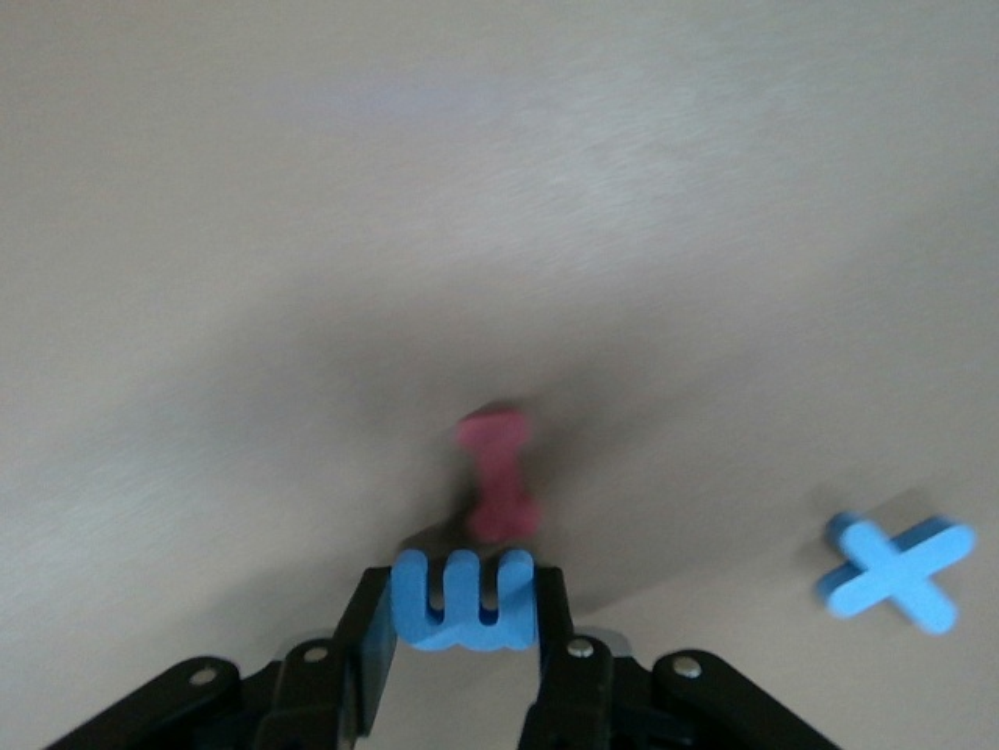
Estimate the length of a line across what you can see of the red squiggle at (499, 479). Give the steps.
Physical span ~ 3.3 cm
Opposite edges: (490, 410), (507, 540)
Span in pixels = sqrt((507 - 490)**2 + (540 - 410)**2) = 131 px
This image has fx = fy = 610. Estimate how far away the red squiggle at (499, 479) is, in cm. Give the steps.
Distance = focal length * physical span / span in pixels = 610 * 3.3 / 131 = 15.4 cm
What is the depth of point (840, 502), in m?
0.155
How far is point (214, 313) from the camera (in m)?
0.153
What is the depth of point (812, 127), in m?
0.141
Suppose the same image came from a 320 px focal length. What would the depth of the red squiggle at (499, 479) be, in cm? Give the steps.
Distance = focal length * physical span / span in pixels = 320 * 3.3 / 131 = 8.1 cm
